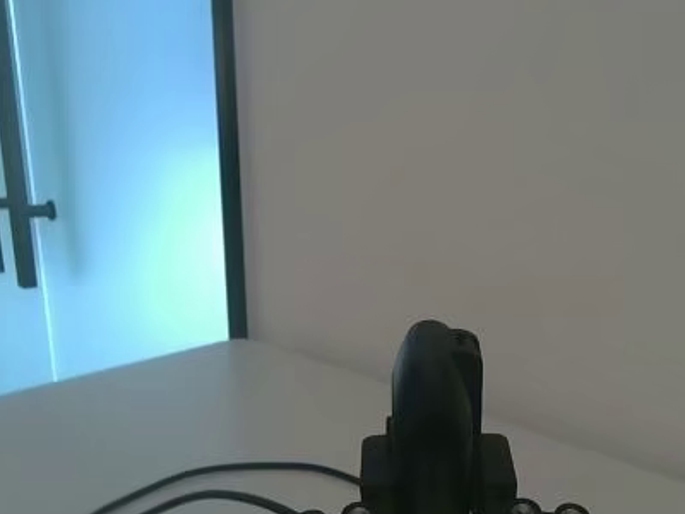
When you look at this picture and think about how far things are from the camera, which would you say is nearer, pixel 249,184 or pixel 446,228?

pixel 446,228

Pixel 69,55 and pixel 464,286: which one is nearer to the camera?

pixel 464,286

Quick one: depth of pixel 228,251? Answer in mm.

approximately 784 mm

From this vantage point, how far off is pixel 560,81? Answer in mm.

approximately 480 mm

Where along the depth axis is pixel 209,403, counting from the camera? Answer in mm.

approximately 586 mm

